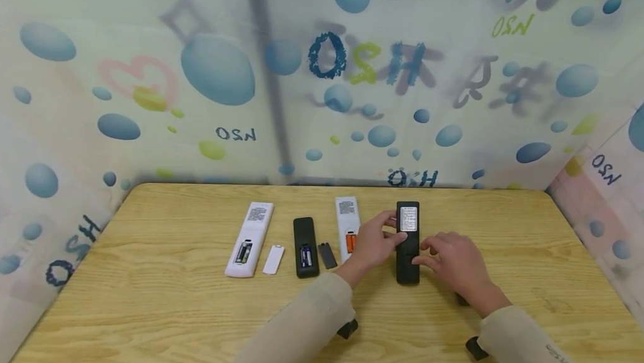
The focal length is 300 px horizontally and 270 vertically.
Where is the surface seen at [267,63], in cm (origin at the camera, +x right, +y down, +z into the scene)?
(-8.8, -21.4, 50.1)

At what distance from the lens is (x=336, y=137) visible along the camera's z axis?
0.64 meters

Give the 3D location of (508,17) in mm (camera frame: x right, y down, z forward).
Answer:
(293, -288, 438)

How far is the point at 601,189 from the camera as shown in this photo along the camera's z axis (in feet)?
1.78

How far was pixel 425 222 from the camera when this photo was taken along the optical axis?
0.65 metres

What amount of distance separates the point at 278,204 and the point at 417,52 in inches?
17.19

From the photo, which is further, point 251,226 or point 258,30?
point 251,226

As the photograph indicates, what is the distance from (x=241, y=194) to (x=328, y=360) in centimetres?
41.5

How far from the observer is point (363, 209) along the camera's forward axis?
65.2cm

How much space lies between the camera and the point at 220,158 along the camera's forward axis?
2.233 feet

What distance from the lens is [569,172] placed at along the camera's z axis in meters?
0.64

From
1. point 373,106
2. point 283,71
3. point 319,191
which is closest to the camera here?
point 283,71

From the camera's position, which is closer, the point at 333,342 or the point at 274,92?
the point at 333,342

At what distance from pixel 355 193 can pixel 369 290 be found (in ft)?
0.83

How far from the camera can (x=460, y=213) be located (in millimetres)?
655

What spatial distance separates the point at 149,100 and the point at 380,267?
546mm

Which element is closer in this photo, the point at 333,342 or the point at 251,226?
the point at 333,342

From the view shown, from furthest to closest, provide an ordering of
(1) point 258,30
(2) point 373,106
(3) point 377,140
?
1. (3) point 377,140
2. (2) point 373,106
3. (1) point 258,30

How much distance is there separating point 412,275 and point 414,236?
0.257ft

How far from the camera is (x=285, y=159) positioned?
0.67 m

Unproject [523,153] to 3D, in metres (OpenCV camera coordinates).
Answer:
(0.425, -0.066, 0.583)

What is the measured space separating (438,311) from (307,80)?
50.6cm

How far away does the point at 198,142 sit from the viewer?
653mm
